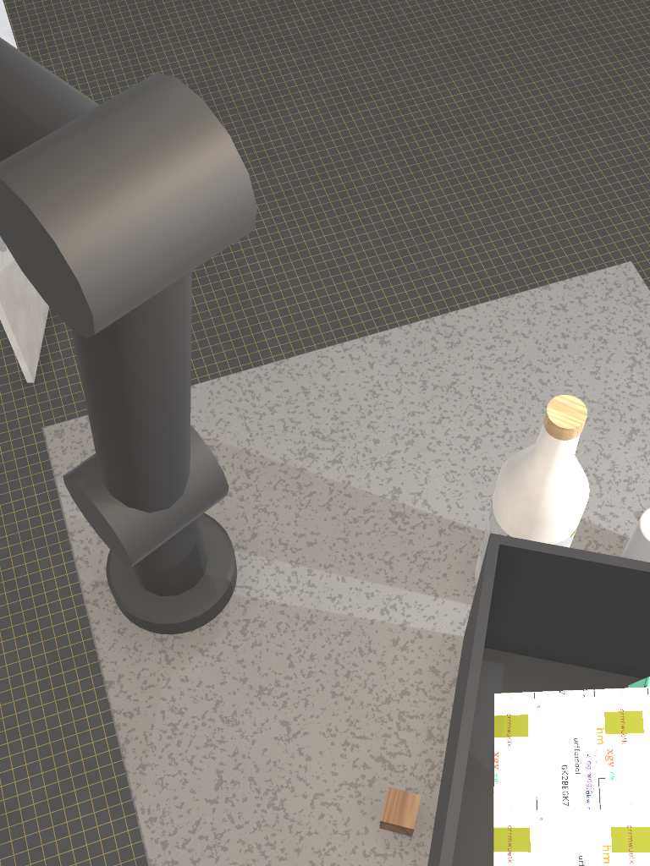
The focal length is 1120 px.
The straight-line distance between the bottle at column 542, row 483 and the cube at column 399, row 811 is 31 cm.
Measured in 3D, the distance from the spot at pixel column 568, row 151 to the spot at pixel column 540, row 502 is 187 cm.
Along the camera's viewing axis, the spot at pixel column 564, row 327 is 124 cm out.
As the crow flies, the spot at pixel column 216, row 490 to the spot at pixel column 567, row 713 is 33 cm.
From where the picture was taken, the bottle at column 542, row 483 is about 89 cm away.
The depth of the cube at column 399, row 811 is 95 cm.
